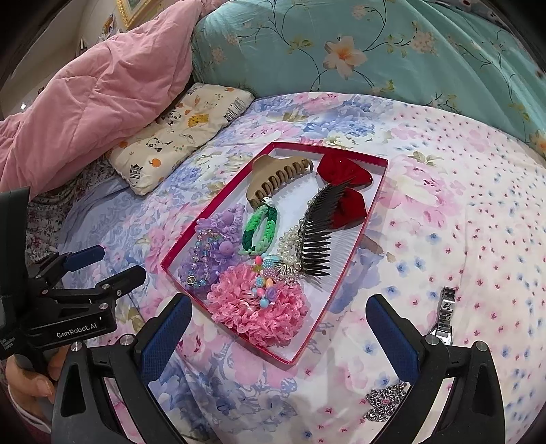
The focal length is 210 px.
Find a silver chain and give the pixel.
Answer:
(386, 402)

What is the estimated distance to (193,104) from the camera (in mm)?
541

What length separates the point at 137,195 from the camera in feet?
1.453

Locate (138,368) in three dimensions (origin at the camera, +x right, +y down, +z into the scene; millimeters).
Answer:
(-54, 52, 55)

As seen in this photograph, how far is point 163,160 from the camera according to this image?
1.433 ft

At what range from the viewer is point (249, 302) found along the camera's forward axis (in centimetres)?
19.7

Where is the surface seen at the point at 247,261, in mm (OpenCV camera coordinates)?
(-36, 33, 253)

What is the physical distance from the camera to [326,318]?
0.191m

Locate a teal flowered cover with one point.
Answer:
(376, 52)

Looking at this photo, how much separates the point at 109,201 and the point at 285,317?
575mm

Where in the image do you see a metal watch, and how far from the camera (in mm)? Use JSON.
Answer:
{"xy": [445, 314], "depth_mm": 154}

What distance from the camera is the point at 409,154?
29.7cm

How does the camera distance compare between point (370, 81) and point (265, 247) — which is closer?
point (265, 247)

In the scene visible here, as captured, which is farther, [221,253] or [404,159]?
[404,159]

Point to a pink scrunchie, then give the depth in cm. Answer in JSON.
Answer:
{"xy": [256, 308], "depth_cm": 19.0}

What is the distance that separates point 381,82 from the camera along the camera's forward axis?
339 mm

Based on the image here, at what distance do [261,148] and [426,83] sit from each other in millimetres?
408

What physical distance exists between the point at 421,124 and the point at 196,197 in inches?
18.76

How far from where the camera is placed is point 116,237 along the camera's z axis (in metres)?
0.362

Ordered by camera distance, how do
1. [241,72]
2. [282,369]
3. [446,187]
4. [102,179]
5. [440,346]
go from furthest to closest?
[241,72], [102,179], [446,187], [282,369], [440,346]

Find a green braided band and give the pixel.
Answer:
(259,229)

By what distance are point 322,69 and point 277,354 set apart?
0.562 m

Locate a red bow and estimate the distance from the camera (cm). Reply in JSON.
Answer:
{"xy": [344, 170], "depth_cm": 28.3}
